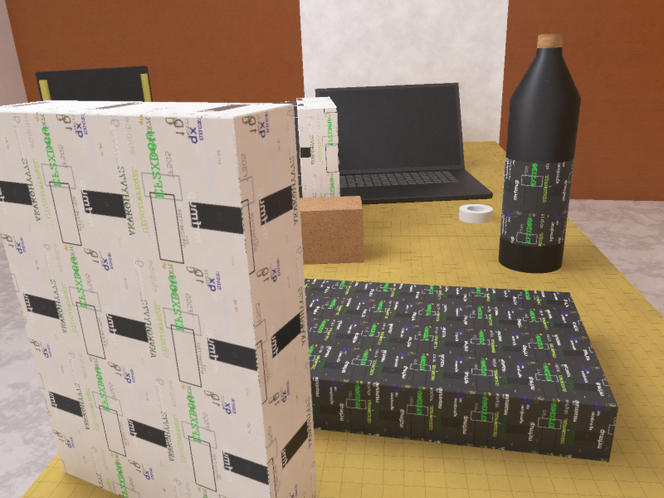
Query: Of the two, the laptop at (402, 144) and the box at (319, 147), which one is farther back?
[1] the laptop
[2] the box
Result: [1]
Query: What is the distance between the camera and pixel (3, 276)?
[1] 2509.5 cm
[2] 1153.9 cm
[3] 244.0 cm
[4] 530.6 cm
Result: [3]
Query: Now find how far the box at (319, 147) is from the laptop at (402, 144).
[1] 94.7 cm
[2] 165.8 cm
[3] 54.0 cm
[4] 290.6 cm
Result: [3]
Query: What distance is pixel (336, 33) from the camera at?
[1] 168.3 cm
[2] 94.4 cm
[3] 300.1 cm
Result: [1]
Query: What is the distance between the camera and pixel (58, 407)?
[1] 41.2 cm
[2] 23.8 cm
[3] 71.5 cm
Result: [1]
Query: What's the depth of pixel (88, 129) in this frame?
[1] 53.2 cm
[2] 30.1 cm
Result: [2]
